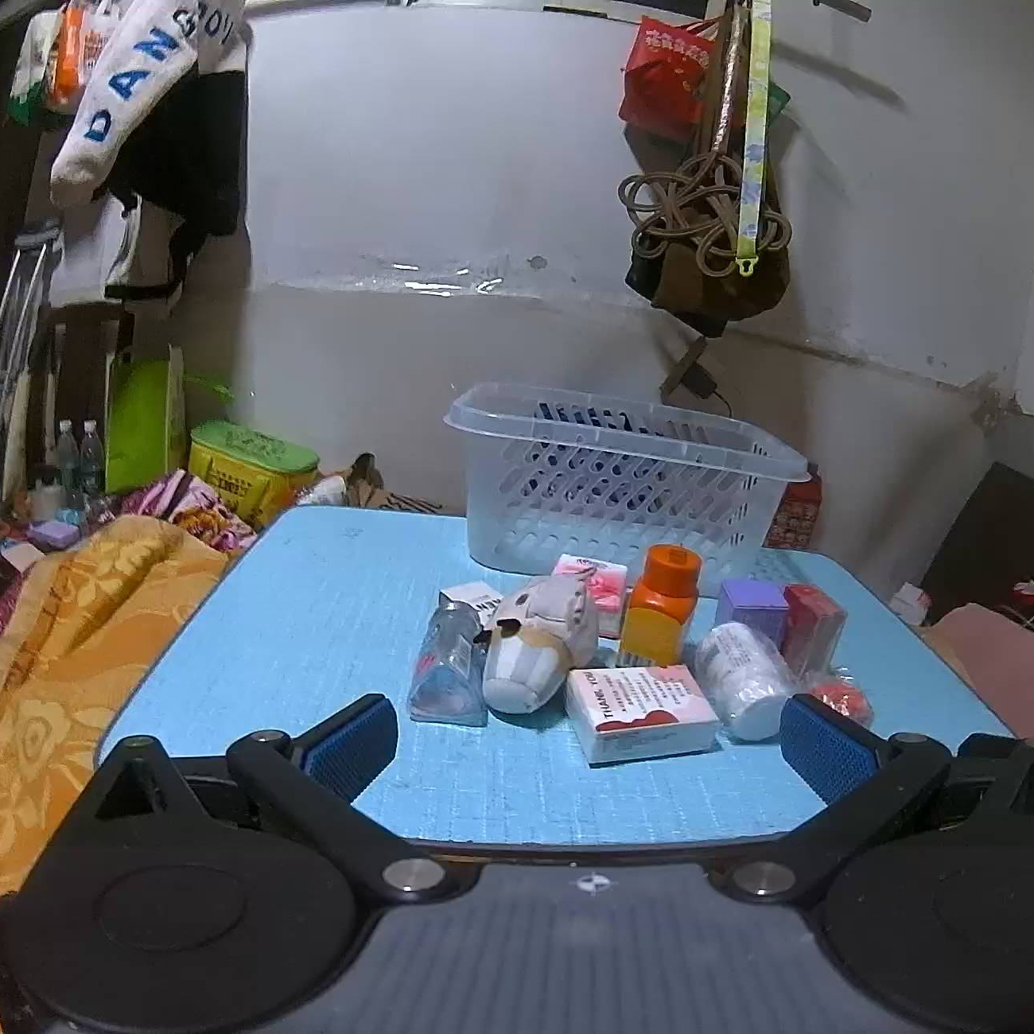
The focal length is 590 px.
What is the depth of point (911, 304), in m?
1.092
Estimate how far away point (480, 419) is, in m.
0.403
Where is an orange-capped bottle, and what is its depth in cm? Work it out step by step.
Position in the image: (660, 608)
Endpoints: (629, 600), (690, 618)
Size in pixels = √((690 − 629)² + (618 − 600)²) = 64 px
Actual size ≈ 3.7 cm
Depth = focal length × actual size ÷ size in pixels = 590 × 3.7 ÷ 64 = 34.1 cm
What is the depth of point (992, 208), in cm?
98.1
